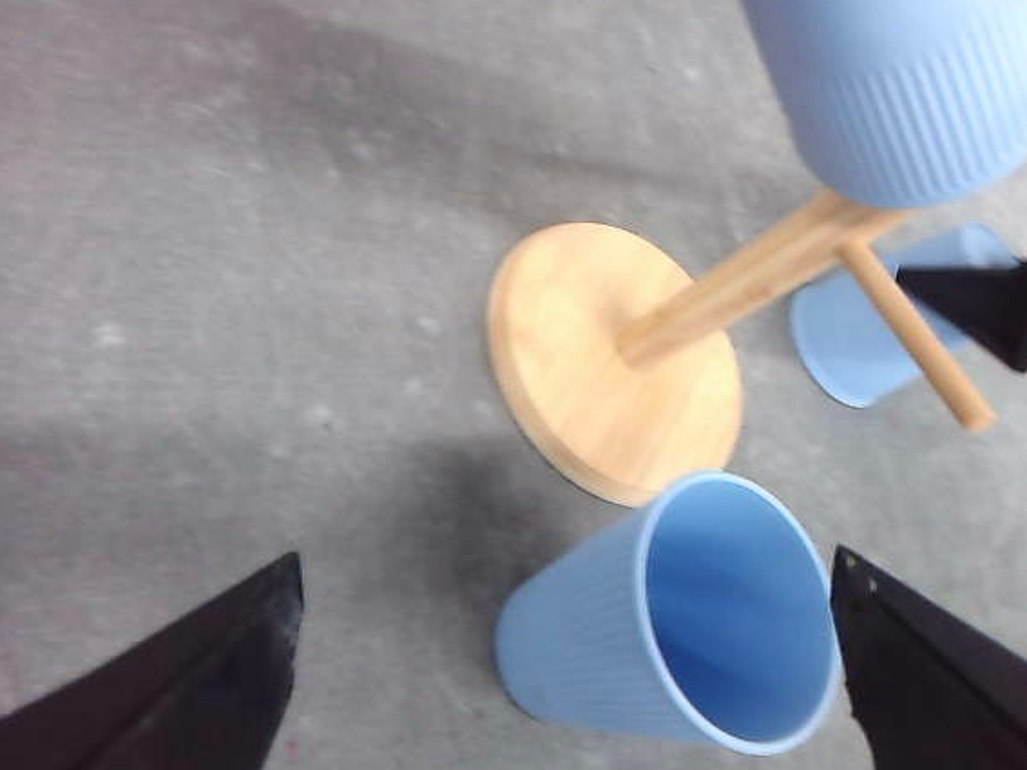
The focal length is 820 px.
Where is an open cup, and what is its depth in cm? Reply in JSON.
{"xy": [671, 618], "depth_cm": 33.0}
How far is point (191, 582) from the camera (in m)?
0.271
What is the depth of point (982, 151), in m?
0.226
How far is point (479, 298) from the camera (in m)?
0.386
